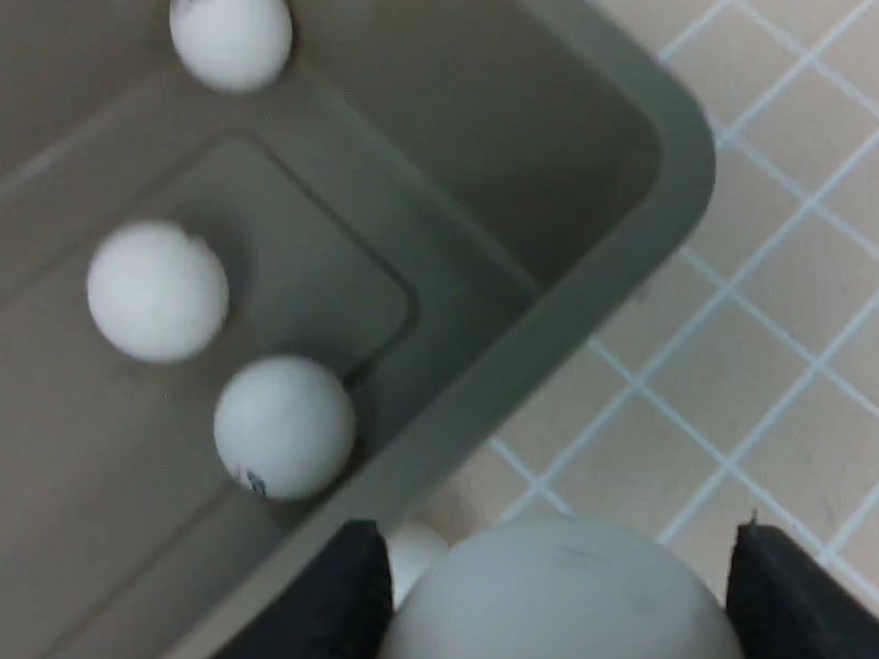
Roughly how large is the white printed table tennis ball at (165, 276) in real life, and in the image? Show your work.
True size ≈ 4.0 cm
Edges: (120, 350), (191, 236)
Size in the image = √((191 - 120)² + (350 - 236)²) = 134 px
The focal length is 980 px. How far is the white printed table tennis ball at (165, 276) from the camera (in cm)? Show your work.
Distance from the camera = focal length × true size / size in the image = 980 × 4.0 / 134 = 29.3 cm
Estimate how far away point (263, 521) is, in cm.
29.9
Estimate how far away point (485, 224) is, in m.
0.34
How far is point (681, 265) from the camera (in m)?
0.34
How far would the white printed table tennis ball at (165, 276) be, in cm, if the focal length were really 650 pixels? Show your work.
Distance from the camera = focal length × true size / size in the image = 650 × 4.0 / 134 = 19.4 cm
